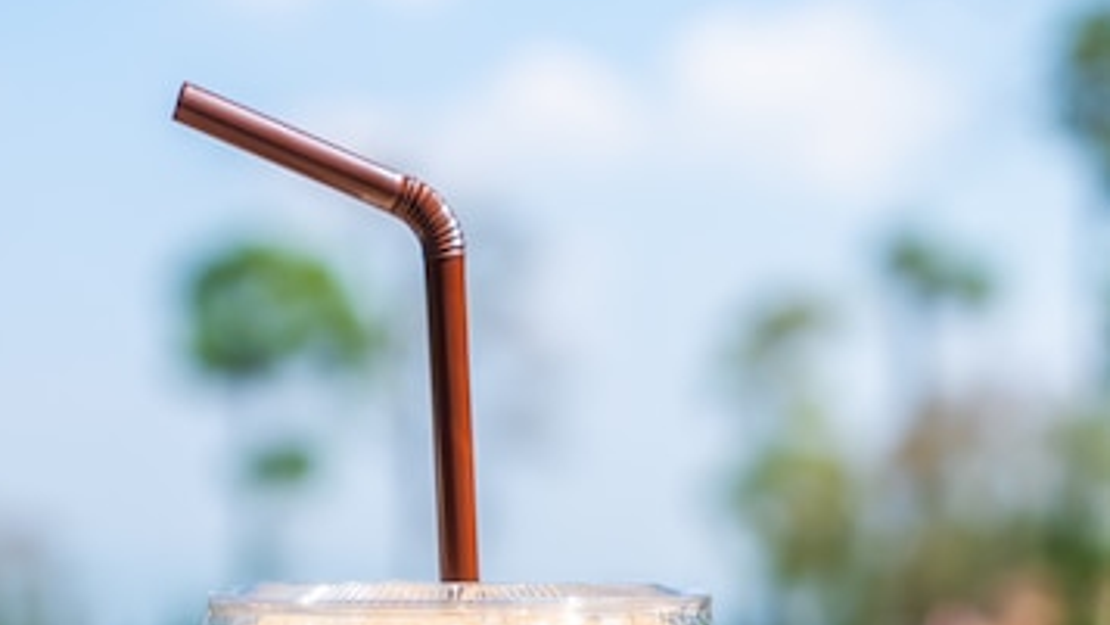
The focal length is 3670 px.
will need to grip the brown straw seen at (436, 290), how wide is it
Reply in plain English.
Looks like 0.3 in.
Distance of the brown straw seen at (436, 290) from the lens? Reply in plain English.
Roughly 28.4 in.
